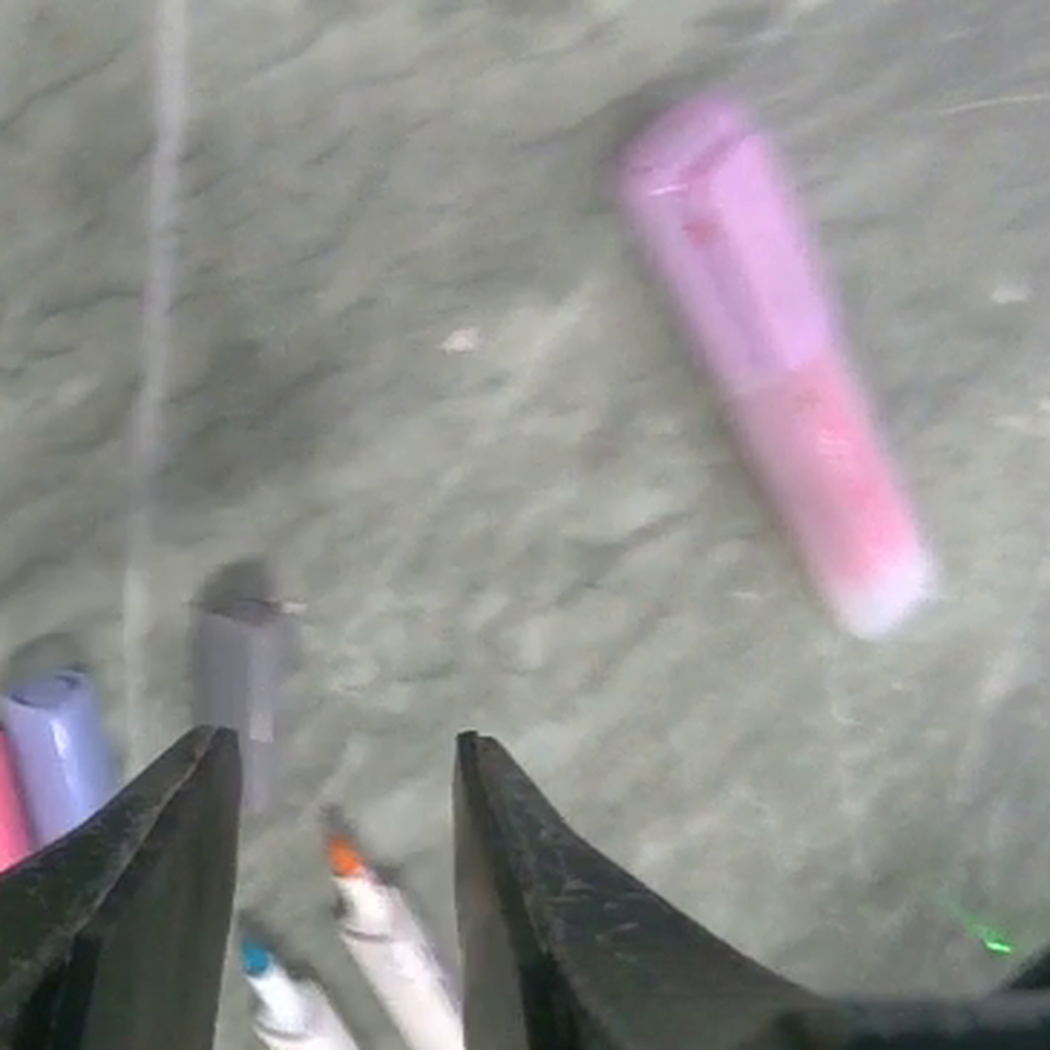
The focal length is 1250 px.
1. Looking at the picture, what's the actual width of the pink highlighter seen at [709, 202]?
(A) 0.011 m (B) 0.006 m (C) 0.021 m
C
